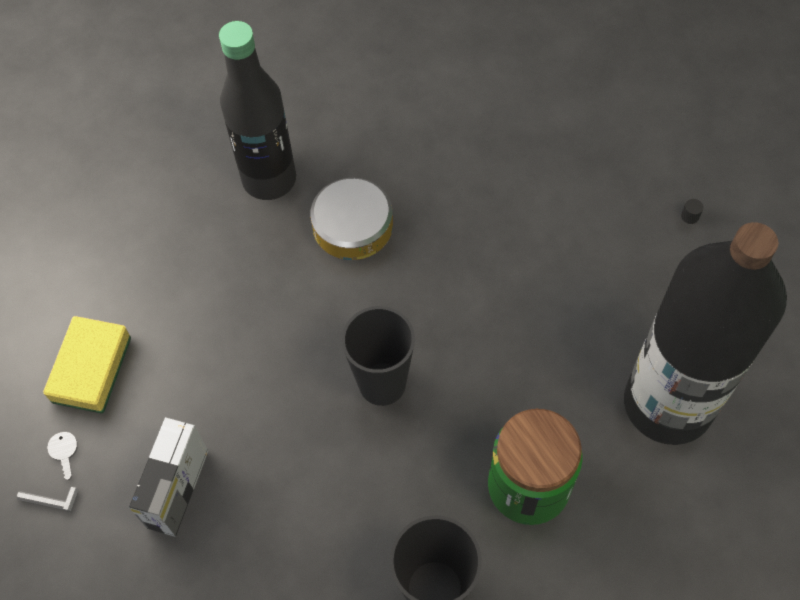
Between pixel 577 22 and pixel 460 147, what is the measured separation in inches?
8.88

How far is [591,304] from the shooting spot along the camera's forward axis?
1098 millimetres

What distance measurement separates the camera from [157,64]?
125.1 centimetres

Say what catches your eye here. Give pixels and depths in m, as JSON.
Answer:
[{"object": "can", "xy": [352, 218], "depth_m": 1.110}, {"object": "sponge", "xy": [87, 364], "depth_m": 1.050}]

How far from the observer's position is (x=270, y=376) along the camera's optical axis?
106.9 cm

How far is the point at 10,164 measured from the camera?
3.909ft

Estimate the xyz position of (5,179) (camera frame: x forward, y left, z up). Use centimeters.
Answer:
(118.3, 43.2, 13.2)

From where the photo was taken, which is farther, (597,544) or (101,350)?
(101,350)

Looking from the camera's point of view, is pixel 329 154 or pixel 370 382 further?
pixel 329 154

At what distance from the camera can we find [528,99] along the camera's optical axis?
1217 millimetres

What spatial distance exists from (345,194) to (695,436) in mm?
425

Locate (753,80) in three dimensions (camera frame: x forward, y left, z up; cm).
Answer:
(122.3, -40.0, 24.9)

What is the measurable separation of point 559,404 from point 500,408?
2.27 inches

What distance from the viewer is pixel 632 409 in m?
1.023

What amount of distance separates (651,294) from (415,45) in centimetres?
40.6

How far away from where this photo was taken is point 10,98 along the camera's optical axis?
1.233 meters

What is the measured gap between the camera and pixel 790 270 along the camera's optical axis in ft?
3.645

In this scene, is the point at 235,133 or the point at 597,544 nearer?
the point at 597,544
